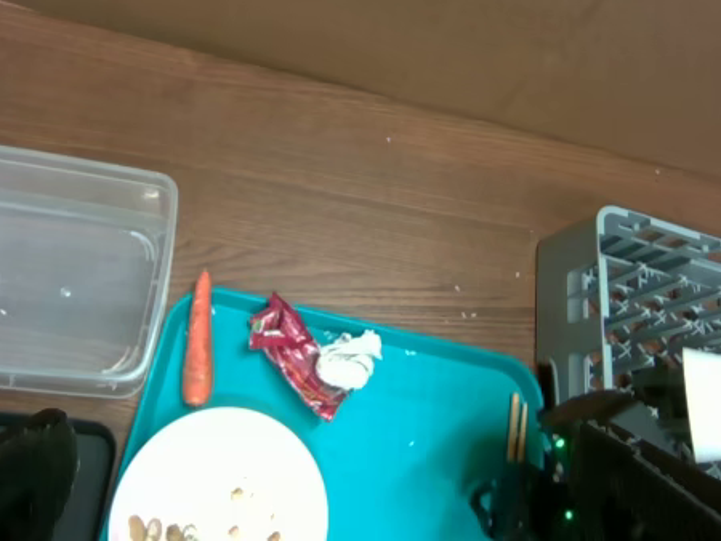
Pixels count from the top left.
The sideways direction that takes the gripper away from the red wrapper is right.
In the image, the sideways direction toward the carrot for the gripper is left.
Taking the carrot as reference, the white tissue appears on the right side in the photo.
